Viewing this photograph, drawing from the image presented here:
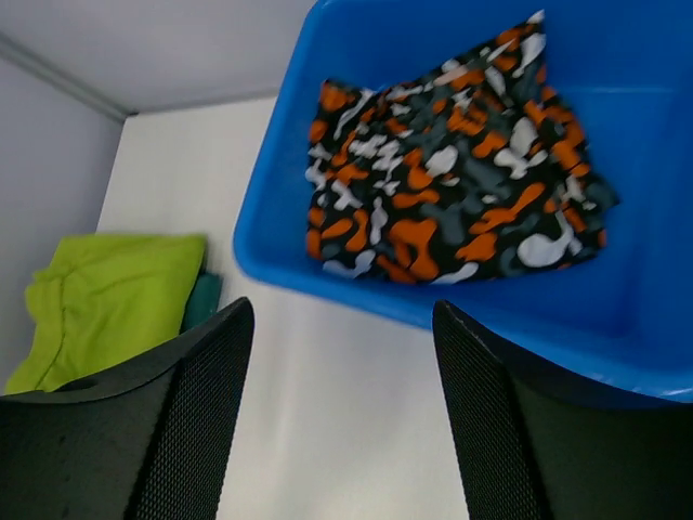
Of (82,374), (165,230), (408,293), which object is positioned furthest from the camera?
(165,230)

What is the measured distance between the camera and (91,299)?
583 mm

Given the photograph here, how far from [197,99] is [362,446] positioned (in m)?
0.607

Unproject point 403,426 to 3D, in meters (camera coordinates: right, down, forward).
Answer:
(0.056, 0.168, 0.427)

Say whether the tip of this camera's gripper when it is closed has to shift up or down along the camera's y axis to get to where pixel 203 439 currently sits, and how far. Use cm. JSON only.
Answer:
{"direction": "down", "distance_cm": 2.5}

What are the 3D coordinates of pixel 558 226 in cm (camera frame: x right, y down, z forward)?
(18.4, -2.8, 36.9)

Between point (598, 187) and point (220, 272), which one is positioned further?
point (220, 272)

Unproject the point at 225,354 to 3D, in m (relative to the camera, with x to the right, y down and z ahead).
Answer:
(-0.034, 0.026, 0.117)

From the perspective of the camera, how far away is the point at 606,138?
414mm

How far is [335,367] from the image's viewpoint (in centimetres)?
47.3

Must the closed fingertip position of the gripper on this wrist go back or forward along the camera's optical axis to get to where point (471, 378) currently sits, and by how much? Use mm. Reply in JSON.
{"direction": "back", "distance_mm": 45}

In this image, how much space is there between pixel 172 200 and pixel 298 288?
1.329 feet

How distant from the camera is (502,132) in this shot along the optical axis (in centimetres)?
41.5

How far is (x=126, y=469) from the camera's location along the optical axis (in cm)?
6.6

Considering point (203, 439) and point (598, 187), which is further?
point (598, 187)

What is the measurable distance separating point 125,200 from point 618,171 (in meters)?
0.724

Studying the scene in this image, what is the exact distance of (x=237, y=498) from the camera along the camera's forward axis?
489 millimetres

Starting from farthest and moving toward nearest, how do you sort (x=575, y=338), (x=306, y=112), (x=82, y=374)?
1. (x=82, y=374)
2. (x=306, y=112)
3. (x=575, y=338)

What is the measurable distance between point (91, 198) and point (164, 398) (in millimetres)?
808

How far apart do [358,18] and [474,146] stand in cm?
19.1

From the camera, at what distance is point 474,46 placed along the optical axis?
0.439 metres

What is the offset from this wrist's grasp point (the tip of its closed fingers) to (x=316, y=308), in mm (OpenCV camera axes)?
(-34, 39, 351)

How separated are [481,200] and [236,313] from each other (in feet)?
1.079

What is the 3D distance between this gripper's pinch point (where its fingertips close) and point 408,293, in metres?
0.247

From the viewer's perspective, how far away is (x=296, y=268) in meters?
0.414

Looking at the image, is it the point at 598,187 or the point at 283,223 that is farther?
the point at 283,223

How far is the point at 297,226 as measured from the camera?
0.453m
